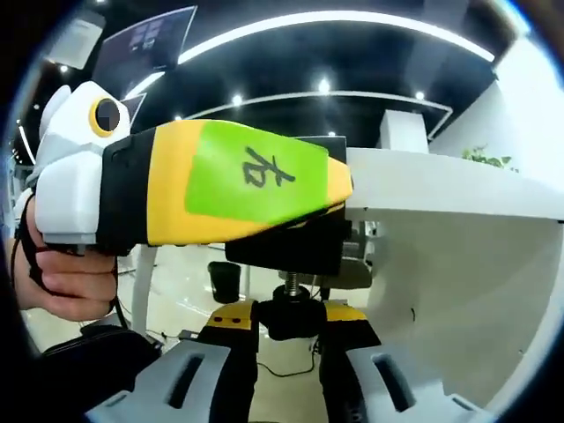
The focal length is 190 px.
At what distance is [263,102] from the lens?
3098 millimetres

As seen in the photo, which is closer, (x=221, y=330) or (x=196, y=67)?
(x=221, y=330)

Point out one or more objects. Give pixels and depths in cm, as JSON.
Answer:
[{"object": "white desk", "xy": [441, 176], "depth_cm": 5.7}]

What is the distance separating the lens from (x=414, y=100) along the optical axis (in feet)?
7.468

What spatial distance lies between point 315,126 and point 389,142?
172.6 centimetres

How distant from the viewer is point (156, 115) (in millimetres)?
3055

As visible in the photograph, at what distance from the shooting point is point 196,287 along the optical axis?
1.481 metres

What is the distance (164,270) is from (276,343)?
5.293ft

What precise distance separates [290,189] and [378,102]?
3725 mm

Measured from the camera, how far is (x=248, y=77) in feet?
8.153

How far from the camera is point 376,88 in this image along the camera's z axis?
243.3 centimetres

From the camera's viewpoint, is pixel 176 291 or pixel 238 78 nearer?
pixel 176 291

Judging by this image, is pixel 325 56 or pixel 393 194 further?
pixel 325 56

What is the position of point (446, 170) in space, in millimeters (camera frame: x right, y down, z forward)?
(65, -17, 56)

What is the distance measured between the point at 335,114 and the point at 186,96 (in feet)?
9.878

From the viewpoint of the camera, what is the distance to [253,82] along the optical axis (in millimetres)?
2592

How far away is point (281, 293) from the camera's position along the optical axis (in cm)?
9.6

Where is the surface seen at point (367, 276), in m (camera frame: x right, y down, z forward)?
(0.394, 0.329, 0.854)
